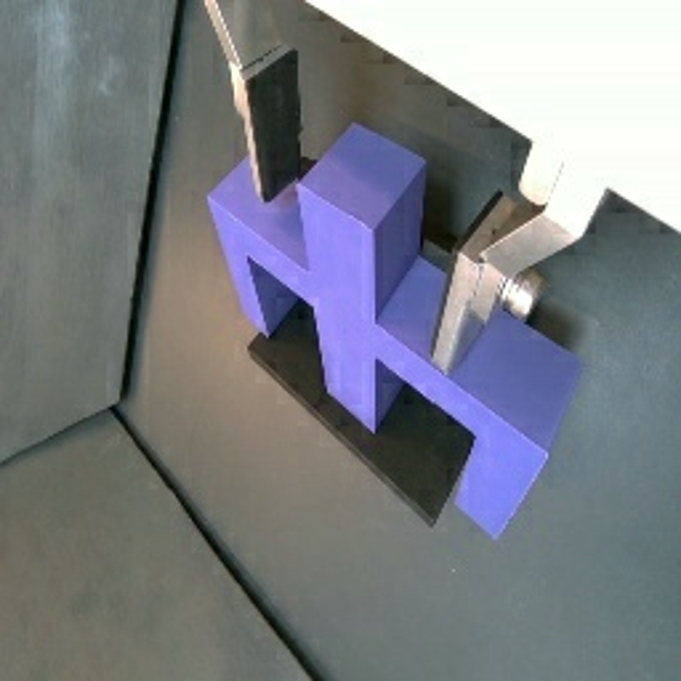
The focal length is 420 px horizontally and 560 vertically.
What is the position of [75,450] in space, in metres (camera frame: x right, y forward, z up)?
(-0.230, 0.368, -0.074)

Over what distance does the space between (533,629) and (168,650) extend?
242mm

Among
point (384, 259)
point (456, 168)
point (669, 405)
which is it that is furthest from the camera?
point (456, 168)

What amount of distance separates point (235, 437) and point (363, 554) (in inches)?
4.39

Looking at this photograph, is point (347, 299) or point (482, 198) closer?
point (347, 299)

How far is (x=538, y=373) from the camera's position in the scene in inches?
5.25

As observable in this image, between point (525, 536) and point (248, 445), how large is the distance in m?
0.181

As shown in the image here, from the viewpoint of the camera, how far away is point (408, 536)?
0.765 ft

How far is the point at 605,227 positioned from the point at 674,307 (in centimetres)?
3.4

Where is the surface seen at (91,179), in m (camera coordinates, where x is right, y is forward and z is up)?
(-0.177, 0.302, 0.088)

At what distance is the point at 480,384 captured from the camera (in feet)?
0.438

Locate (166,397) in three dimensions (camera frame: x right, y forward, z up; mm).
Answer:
(-138, 342, -36)

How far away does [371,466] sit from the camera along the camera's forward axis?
0.653 feet

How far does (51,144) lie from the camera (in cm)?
29.1

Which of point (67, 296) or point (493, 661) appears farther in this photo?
point (67, 296)

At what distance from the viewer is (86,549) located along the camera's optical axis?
331 mm

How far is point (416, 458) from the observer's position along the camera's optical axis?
7.69 inches

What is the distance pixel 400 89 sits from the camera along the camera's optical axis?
207mm

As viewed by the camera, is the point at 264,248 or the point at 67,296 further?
the point at 67,296

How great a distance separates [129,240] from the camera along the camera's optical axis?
32.0cm

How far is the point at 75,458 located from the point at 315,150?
0.299 metres

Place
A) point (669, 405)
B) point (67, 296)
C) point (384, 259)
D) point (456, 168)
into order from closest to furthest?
point (384, 259) → point (669, 405) → point (456, 168) → point (67, 296)

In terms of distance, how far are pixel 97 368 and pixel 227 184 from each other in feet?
0.766
